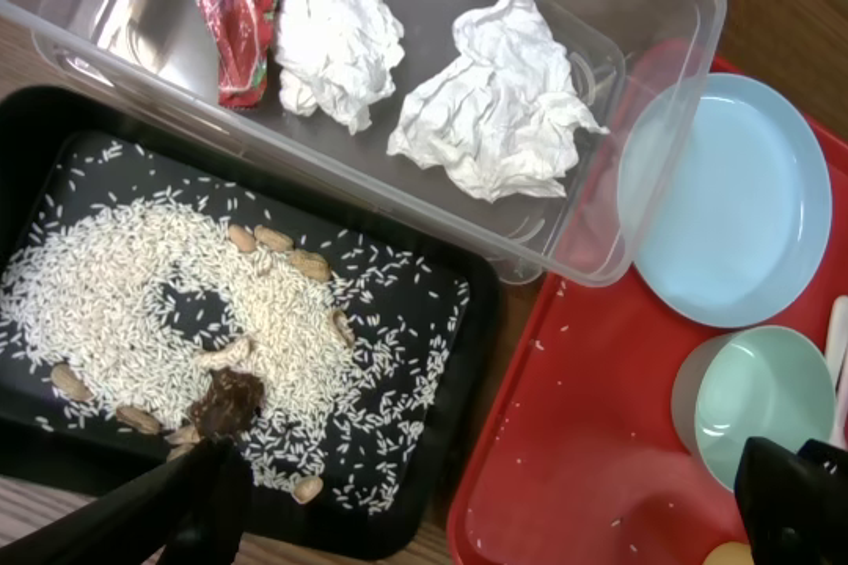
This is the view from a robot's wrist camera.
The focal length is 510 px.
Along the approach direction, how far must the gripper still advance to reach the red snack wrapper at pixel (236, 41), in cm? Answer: Around 25.5 centimetres.
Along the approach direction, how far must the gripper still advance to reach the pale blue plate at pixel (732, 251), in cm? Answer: Around 29.3 centimetres.
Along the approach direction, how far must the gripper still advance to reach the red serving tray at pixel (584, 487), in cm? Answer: Around 19.0 centimetres.
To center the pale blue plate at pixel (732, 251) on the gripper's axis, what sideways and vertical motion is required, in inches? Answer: Right by 7.3 inches; down by 3.1 inches.
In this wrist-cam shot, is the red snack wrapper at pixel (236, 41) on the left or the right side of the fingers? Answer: Left.
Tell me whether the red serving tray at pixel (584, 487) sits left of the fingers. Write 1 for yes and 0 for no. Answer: 0
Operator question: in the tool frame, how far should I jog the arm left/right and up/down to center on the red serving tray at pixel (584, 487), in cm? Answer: Right by 6.5 centimetres; down by 21.7 centimetres.
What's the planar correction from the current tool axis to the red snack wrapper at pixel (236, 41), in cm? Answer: Left by 15.0 centimetres; up by 7.0 centimetres.
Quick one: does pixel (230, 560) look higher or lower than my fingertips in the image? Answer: Lower.
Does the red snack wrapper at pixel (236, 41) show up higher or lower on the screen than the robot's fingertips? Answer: Higher.
